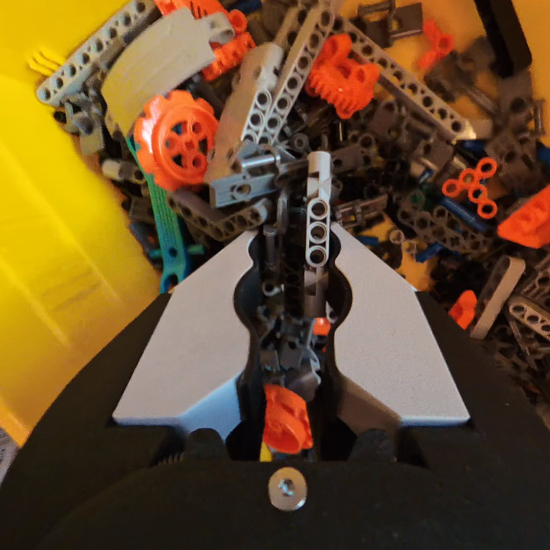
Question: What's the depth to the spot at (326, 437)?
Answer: 18 centimeters

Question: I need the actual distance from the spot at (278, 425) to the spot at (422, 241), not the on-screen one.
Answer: 11 centimeters

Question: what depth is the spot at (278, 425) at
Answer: 16 centimeters

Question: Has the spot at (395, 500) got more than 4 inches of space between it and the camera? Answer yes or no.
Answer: No

